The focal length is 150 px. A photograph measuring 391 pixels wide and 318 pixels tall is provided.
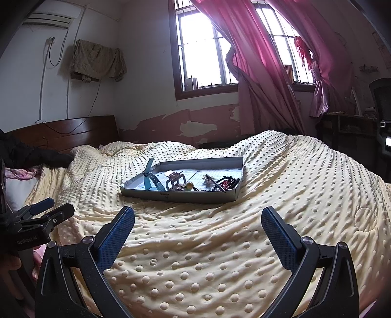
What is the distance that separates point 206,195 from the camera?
0.30 m

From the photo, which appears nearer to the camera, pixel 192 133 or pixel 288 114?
pixel 288 114

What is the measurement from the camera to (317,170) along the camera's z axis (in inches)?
10.81

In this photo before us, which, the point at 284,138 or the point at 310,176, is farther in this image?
the point at 284,138

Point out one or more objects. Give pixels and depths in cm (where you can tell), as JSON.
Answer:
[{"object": "blanket", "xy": [293, 196], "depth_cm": 23.1}, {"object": "shallow grey tray", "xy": [170, 196], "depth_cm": 33.5}, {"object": "thin dark stick", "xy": [214, 183]}, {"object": "dark wooden headboard", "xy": [73, 132], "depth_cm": 107.9}, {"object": "blue watch strap", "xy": [148, 182], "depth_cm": 39.0}]

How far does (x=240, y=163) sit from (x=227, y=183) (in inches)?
6.57

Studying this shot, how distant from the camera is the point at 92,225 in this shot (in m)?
0.23

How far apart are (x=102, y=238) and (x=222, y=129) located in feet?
4.66

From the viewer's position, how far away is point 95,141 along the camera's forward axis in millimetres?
1352

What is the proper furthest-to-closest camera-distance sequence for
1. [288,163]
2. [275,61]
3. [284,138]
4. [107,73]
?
[107,73] > [275,61] > [284,138] > [288,163]

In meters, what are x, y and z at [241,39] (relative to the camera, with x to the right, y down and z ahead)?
(0.430, -1.193, 1.014)

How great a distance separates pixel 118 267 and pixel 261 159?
0.47 meters

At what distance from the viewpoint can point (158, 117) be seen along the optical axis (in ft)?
5.08

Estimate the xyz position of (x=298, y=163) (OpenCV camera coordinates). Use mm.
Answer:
(298, -7, 365)

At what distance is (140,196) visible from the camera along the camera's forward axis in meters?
0.38

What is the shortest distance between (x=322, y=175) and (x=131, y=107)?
1863 mm

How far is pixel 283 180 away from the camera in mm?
315

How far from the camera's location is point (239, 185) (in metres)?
0.32
